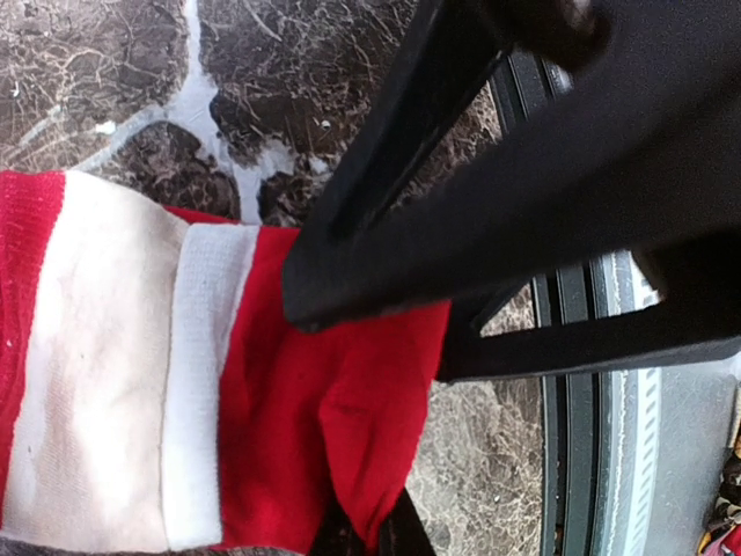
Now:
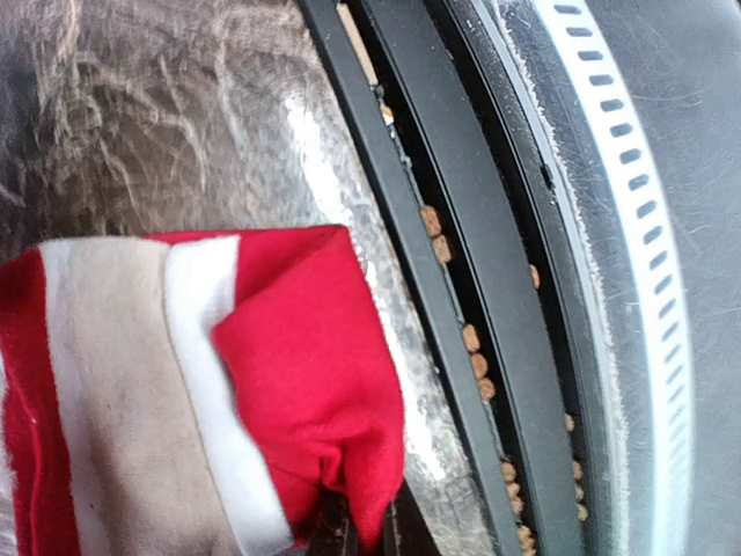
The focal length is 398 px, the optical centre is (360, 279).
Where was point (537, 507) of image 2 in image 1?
[570, 424]
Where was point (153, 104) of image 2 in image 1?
[389, 31]
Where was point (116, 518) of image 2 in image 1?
moved
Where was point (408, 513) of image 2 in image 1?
on the gripper
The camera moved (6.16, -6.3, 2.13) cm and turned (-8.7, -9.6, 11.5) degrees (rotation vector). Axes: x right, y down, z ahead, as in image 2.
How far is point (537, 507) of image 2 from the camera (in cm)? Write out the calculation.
Same point in image 1: (570, 424)
Lens distortion: too large to triangulate
Estimated depth ≈ 11.8 cm
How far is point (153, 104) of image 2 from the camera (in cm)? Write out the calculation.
Same point in image 1: (389, 31)
Lens distortion: too large to triangulate
Estimated depth ≈ 8.4 cm
